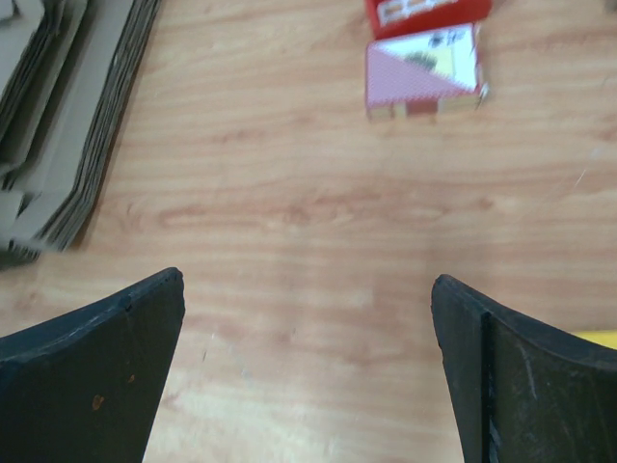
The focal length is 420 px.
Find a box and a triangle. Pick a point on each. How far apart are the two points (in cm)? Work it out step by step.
Box: at (425, 77), depth ≈ 33.0 cm
Triangle: at (400, 82), depth ≈ 33.5 cm
Gap across the image ≈ 1.9 cm
Depth gap = 33.5 − 33.0 = 0.5 cm
Distance = √(gap across the image² + depth gap²) = √(1.9² + 0.5²) = 2.0 cm
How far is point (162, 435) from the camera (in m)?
0.33
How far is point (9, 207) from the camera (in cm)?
41.0
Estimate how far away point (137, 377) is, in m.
0.11
